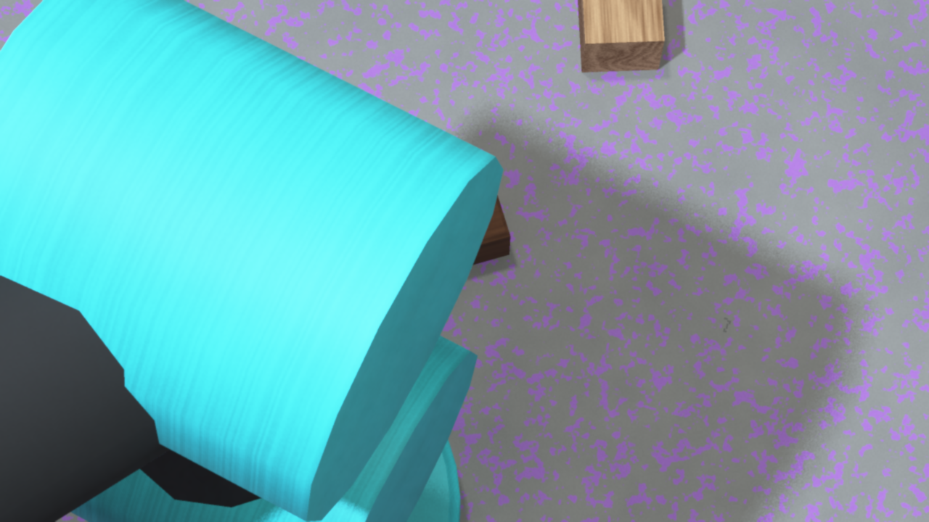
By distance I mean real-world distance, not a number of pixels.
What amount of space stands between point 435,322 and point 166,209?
0.099 m

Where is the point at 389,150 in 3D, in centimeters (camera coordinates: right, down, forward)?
(-1.8, -2.6, 54.8)

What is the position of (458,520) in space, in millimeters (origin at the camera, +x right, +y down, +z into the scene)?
(-2, 95, 857)

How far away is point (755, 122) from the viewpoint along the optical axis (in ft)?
3.065

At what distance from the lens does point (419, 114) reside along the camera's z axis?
0.936 meters

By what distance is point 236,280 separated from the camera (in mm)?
532

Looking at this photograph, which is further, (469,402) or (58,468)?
(469,402)

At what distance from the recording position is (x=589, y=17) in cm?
91.4

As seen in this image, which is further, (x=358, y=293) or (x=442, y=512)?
(x=442, y=512)

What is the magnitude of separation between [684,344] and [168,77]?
0.399 metres

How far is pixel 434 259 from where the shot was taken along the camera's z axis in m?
0.555

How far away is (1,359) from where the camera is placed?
54.3 centimetres

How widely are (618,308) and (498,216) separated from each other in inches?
2.42

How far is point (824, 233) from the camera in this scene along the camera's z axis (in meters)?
0.921

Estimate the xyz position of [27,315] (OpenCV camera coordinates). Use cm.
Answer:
(-10.2, 1.3, 54.5)

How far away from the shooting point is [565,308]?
912 mm

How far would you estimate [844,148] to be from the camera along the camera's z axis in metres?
0.931

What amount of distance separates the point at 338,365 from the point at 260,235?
3.5 centimetres

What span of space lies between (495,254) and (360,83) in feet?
0.301

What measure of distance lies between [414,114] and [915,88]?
7.93 inches
